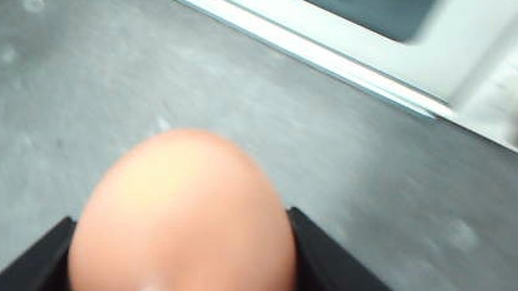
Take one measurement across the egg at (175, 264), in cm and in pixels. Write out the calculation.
Physical size ~ 3.9 cm
Edge pixels: (68, 264), (295, 264)
Apparent size = 295 - 68 = 227 px
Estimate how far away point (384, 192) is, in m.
0.338
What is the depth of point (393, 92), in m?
0.336
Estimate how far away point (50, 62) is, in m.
0.393
